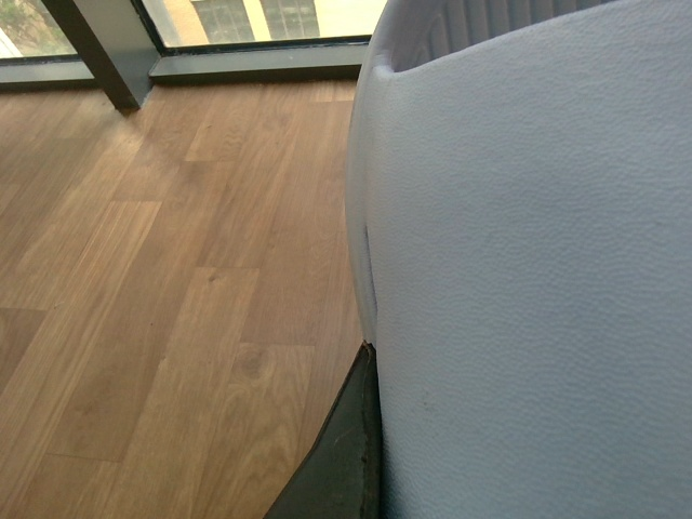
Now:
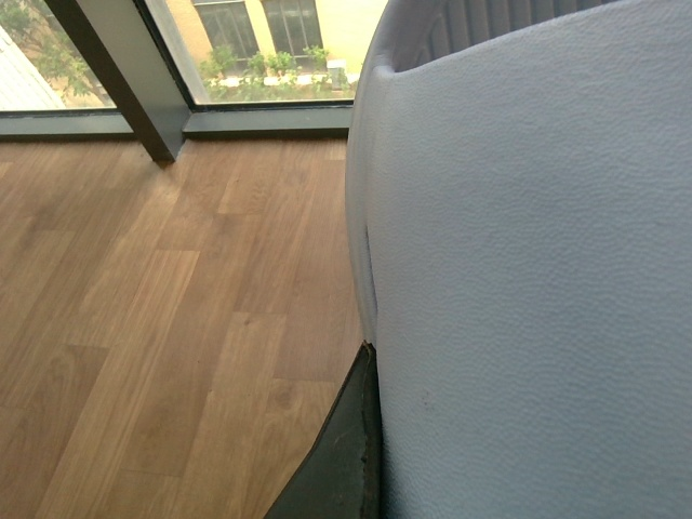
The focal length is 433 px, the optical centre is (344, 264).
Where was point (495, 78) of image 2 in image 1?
moved
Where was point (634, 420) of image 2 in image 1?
moved
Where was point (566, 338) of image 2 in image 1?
moved
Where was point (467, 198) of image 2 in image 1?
moved
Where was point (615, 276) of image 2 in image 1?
moved
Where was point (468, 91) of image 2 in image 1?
moved
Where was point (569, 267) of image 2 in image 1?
moved
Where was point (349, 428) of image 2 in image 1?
on the gripper
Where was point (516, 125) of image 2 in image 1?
moved
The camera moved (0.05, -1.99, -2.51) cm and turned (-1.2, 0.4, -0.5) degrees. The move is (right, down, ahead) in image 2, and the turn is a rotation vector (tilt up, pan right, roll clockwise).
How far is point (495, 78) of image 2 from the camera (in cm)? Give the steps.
Same point in image 1: it moved, so can't triangulate
Estimated depth: about 6.4 cm
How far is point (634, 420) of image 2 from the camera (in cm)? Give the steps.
Same point in image 1: it moved, so can't triangulate
Estimated depth: about 5.8 cm
